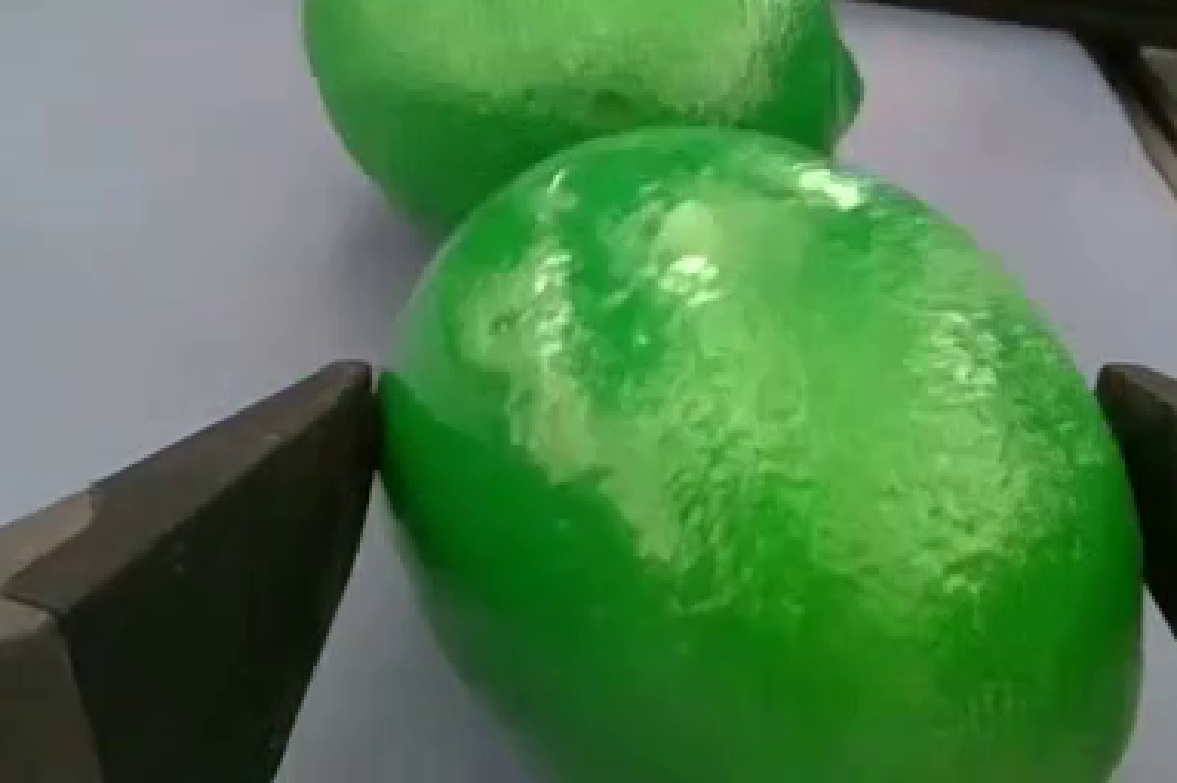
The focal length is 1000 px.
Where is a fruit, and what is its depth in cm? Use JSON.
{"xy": [751, 468], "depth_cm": 7.8}
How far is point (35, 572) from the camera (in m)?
0.064
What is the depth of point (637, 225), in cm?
8.9
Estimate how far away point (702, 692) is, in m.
0.076
